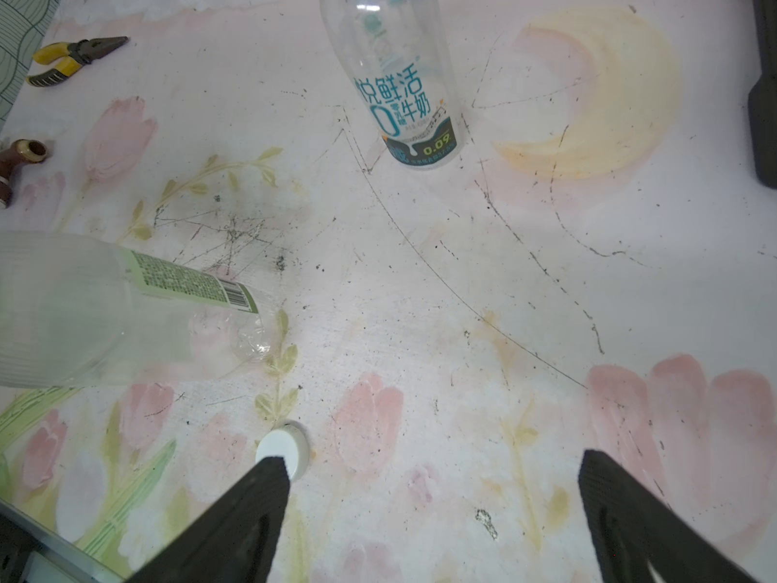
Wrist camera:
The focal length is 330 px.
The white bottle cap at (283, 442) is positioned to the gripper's left.
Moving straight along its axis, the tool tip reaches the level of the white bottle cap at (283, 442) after 4.3 in.
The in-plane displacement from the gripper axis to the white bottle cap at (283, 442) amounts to 4.5 in to the left and 4.9 in down.
